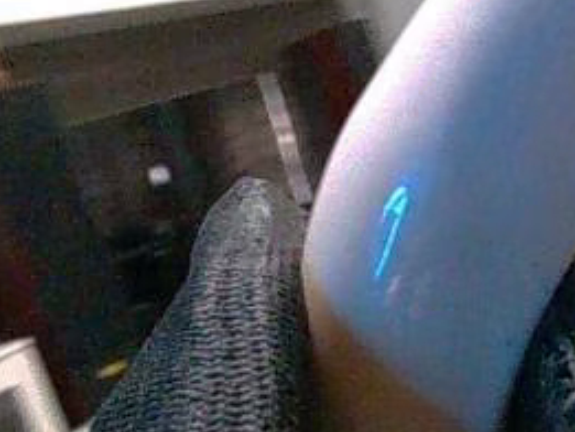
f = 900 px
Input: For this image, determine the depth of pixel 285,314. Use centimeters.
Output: 7 cm
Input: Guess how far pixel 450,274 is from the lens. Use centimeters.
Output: 7 cm
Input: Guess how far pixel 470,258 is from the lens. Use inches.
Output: 3 in
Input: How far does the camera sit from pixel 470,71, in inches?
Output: 3 in
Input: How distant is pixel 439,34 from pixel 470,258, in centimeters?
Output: 2 cm
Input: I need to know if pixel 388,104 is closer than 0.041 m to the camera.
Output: no
